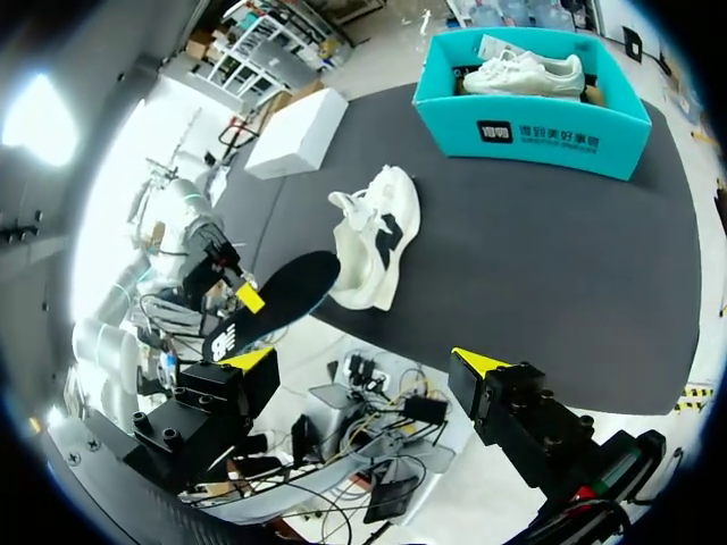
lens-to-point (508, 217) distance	35.1 cm
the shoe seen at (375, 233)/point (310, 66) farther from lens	point (310, 66)
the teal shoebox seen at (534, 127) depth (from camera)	25.4 cm
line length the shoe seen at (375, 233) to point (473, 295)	19.1 cm
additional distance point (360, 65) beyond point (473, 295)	191.8 cm
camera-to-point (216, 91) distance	312.3 cm
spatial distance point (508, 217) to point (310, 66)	401.4 cm
